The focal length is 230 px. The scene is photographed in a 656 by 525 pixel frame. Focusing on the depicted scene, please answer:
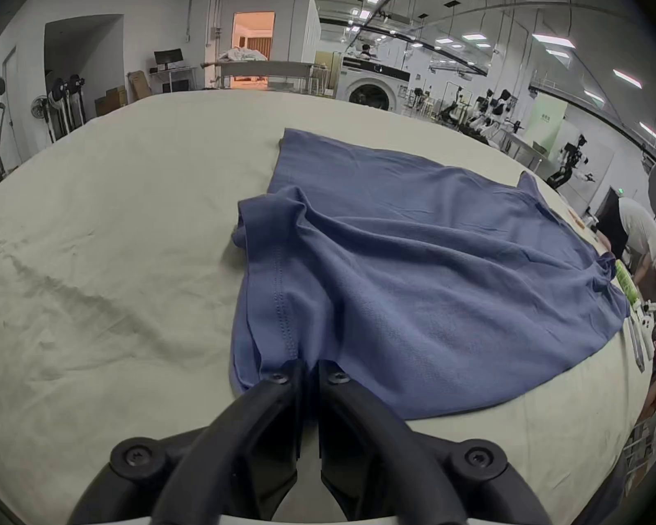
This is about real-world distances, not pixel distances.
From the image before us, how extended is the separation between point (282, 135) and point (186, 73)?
21.772 ft

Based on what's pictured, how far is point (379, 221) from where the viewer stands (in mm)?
205

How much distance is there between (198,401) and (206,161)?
0.241 metres

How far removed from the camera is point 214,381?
92mm

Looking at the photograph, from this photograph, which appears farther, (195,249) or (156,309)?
(195,249)

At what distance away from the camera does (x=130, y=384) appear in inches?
2.91

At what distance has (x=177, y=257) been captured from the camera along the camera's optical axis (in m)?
0.131

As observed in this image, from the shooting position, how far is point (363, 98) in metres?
1.702

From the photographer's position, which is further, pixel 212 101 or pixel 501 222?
pixel 212 101

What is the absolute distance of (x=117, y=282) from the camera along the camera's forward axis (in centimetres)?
10.6

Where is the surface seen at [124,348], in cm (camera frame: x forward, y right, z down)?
(8.4, -10.4, 4.5)

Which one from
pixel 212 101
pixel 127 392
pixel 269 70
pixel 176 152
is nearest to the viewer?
pixel 127 392

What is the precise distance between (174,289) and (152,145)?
28.7 centimetres

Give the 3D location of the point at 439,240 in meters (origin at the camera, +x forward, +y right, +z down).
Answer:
(0.210, 0.108, -0.021)

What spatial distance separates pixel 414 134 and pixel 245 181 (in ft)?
1.696

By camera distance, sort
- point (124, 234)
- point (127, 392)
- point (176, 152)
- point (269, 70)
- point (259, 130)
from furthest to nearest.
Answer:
1. point (269, 70)
2. point (259, 130)
3. point (176, 152)
4. point (124, 234)
5. point (127, 392)

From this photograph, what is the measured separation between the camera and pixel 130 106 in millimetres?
528

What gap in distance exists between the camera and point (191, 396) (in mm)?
83

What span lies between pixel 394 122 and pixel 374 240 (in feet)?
1.947

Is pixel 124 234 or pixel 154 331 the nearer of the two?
pixel 154 331

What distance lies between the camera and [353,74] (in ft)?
4.902

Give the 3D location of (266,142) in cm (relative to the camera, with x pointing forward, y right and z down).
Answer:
(28.6, -8.2, -16.6)

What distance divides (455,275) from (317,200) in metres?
0.146
